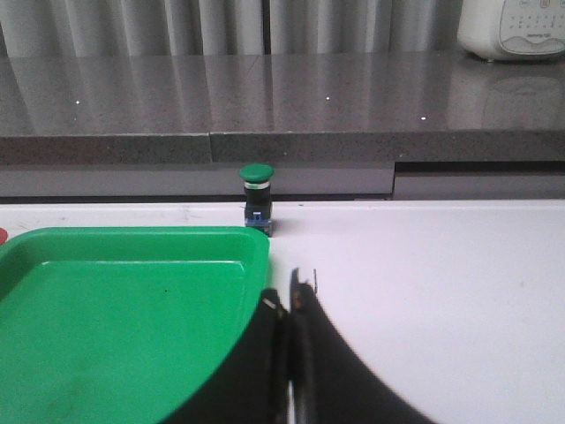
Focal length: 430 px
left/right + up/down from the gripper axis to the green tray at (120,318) left 14.0 centimetres / down 15.2 centimetres
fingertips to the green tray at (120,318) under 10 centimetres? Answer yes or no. no
